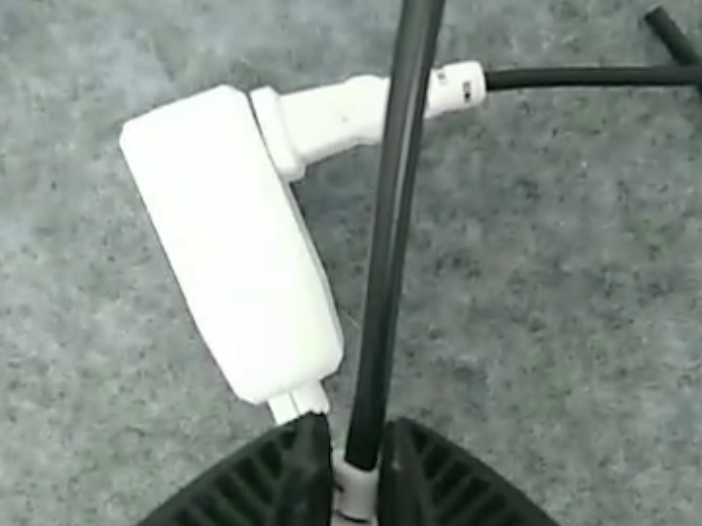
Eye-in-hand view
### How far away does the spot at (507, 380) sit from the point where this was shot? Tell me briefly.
That's 0.167 metres.

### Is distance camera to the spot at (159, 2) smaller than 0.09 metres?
no

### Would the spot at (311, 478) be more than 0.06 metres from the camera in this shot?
yes

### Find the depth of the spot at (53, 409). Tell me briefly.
I'd estimate 0.171 metres.

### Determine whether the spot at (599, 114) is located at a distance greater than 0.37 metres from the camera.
no

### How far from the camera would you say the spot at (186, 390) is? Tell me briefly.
Around 0.170 metres.

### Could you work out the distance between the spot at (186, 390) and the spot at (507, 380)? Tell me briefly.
Best guess: 0.061 metres.

